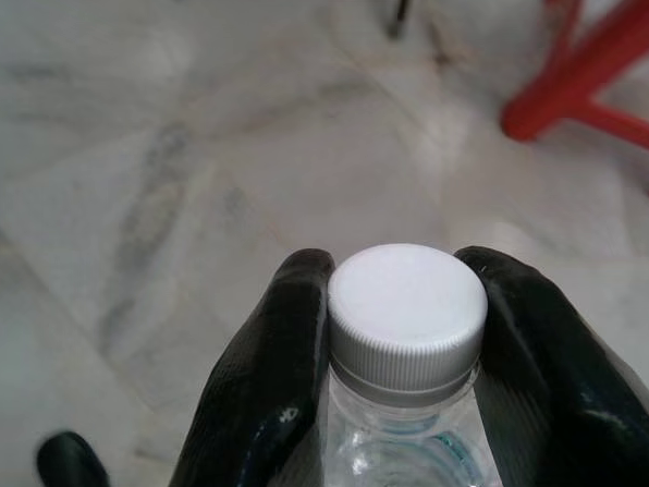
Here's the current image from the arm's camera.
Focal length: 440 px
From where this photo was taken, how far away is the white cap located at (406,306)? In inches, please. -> Around 3.0 in.
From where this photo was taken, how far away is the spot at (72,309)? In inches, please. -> Around 26.7 in.
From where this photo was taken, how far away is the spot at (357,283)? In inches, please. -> Around 3.2 in.
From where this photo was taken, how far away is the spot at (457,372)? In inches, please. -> Around 2.9 in.
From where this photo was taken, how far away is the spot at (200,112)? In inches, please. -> Around 32.1 in.
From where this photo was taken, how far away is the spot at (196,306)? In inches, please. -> Around 27.2 in.
